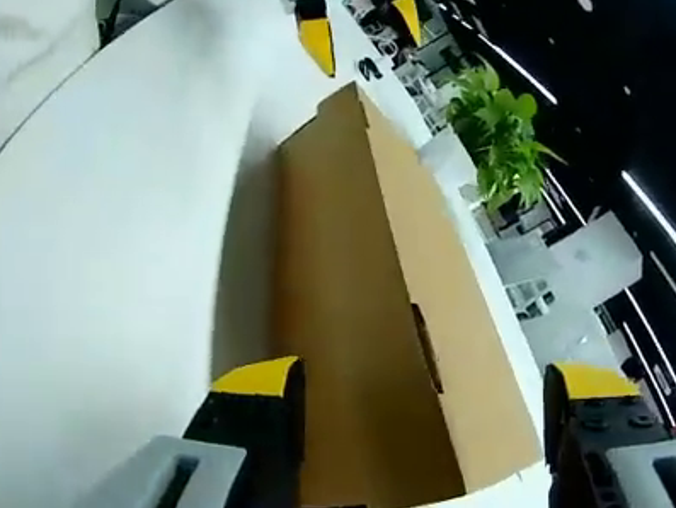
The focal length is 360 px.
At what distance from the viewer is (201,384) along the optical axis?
152mm

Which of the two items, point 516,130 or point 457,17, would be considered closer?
point 516,130

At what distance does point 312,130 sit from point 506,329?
73.5 cm

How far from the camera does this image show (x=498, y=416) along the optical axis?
16.3 centimetres

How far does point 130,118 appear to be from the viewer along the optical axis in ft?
0.588

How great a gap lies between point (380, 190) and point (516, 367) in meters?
0.678

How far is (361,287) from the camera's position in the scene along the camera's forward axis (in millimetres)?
175

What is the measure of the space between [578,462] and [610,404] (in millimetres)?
22

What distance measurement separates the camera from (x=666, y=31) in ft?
4.498

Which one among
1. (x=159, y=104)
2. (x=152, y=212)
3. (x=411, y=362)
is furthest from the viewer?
(x=159, y=104)

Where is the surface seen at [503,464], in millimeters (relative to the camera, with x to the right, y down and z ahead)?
(70, 102, 135)

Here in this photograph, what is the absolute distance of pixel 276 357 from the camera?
19.9 cm

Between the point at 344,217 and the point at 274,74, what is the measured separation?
27.9cm

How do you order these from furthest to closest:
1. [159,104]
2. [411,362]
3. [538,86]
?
[538,86]
[159,104]
[411,362]

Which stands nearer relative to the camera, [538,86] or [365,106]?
[365,106]

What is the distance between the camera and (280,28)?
492 mm

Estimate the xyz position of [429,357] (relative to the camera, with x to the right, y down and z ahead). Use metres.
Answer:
(0.036, 0.043, 0.139)

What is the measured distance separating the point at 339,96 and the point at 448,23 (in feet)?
18.987

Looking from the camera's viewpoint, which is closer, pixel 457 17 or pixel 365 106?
pixel 365 106

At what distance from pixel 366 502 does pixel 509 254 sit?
82.44 inches

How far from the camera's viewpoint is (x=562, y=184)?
186.30 inches

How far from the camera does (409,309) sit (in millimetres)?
150

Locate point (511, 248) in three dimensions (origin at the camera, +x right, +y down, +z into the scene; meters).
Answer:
(1.045, -0.018, 1.999)
